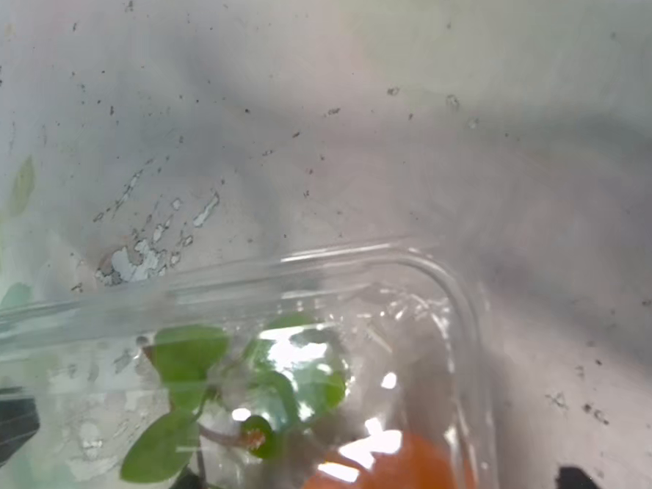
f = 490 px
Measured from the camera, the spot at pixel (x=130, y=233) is 8.9 inches away.
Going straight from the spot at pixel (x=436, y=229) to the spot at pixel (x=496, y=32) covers 2.4 inches.
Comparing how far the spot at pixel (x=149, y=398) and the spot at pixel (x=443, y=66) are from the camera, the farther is the spot at pixel (x=149, y=398).
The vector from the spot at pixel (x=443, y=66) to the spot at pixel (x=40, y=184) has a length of 8.2 inches.
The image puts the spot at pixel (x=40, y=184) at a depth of 10.2 inches.
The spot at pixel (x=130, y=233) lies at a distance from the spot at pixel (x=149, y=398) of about 2.6 inches.
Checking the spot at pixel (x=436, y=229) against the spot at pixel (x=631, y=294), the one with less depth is the spot at pixel (x=631, y=294).
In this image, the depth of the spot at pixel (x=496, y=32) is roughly 5.7 inches.
